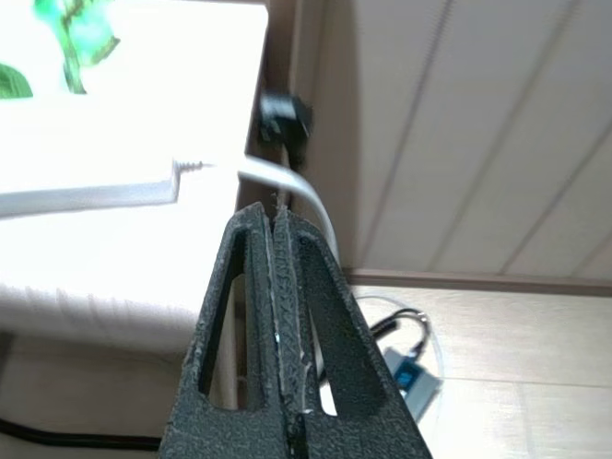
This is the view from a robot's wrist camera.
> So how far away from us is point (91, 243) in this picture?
Somewhere near 26.9cm.
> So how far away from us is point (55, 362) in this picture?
Somewhere near 94.7cm.
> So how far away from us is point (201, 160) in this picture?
Somewhere near 30.6cm.
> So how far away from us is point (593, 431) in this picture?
Somewhere near 95.6cm.
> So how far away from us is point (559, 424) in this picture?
Somewhere near 96.0cm.
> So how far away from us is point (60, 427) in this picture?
Somewhere near 88.2cm.
